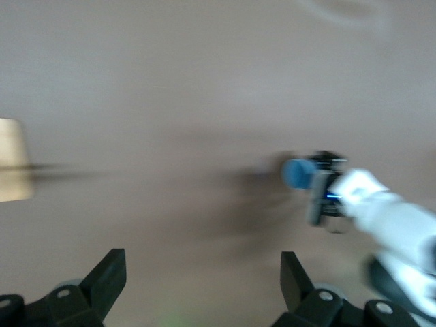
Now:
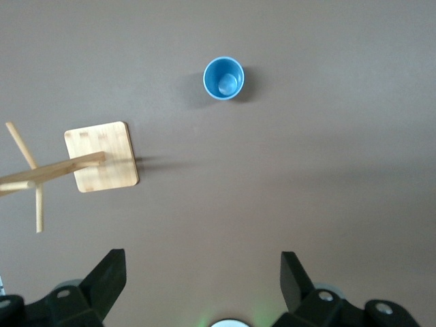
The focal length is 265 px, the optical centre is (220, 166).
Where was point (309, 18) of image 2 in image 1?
[236, 40]
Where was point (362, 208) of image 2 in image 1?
[268, 216]
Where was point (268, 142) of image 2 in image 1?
[190, 154]
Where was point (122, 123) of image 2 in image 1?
[15, 121]
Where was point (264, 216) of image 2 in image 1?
[183, 228]
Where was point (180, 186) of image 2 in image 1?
[91, 199]
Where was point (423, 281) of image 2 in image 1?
hidden
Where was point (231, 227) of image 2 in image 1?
[147, 241]
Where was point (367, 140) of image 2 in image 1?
[275, 157]
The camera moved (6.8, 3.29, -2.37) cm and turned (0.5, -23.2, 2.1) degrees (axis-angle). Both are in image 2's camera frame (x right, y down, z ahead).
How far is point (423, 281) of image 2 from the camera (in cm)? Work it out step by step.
Match in image 1: hidden, so can't triangulate
Depth ≈ 66.5 cm
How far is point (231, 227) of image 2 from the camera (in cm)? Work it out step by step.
Match in image 1: (147, 241)
Lens distortion: small
With the camera's turn undone = (147, 241) rotated by (-0.5, 23.2, -2.1) degrees = (259, 242)
Shift in x = 259 - 231 = 28 px
Pixels from centre = 259 - 220 = 39 px
Depth = (focal length * move right - pixels from centre * move ahead) / shift = (265 * 6.8 - 39 * (-2.37)) / 28 = (1802 - (-92.43)) / 28 = 1894.43 / 28 = 67.7 cm
